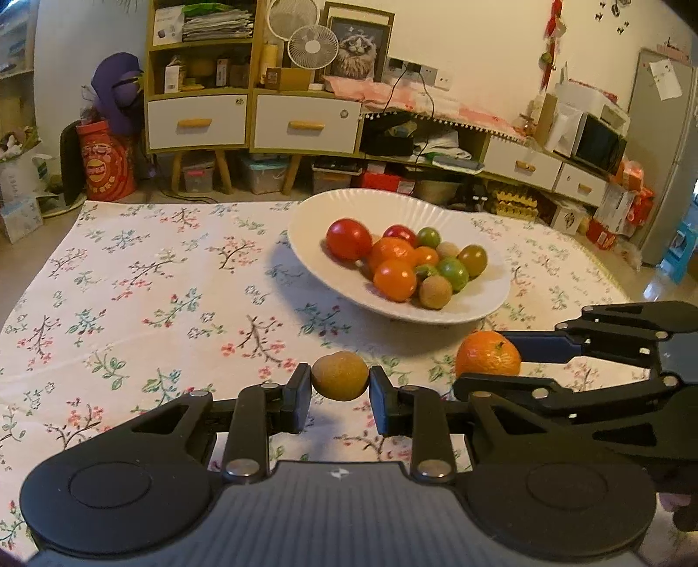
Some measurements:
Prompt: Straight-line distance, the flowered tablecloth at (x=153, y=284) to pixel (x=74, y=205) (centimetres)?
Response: 119.8 centimetres

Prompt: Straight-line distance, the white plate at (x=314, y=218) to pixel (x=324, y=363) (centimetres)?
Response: 18.6 centimetres

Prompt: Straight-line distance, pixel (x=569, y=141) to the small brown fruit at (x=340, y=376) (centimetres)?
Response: 163.8 centimetres

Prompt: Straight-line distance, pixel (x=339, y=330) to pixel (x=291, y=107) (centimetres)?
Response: 96.7 centimetres

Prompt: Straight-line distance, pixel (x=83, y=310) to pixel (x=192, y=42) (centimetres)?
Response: 100.3 centimetres

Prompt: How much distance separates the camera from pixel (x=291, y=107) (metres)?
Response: 0.936 metres

